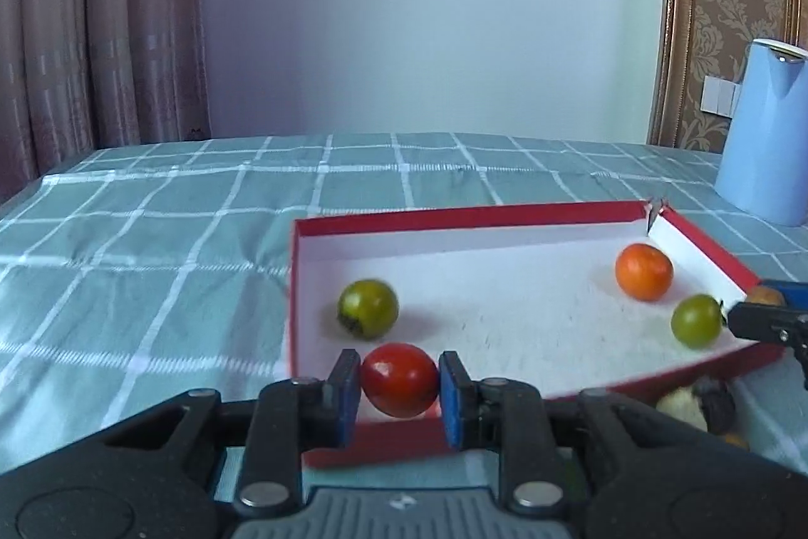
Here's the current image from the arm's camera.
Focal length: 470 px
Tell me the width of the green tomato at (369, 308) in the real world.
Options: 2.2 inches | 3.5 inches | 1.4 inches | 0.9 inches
1.4 inches
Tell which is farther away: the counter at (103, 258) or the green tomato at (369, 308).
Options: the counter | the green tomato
the counter
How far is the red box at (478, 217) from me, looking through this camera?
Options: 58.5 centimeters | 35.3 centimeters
35.3 centimeters
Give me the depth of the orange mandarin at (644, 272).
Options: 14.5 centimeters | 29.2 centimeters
29.2 centimeters
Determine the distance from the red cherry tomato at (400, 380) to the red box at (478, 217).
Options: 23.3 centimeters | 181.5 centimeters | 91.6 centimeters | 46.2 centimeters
23.3 centimeters
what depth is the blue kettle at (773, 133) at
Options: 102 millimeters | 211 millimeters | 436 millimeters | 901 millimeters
436 millimeters
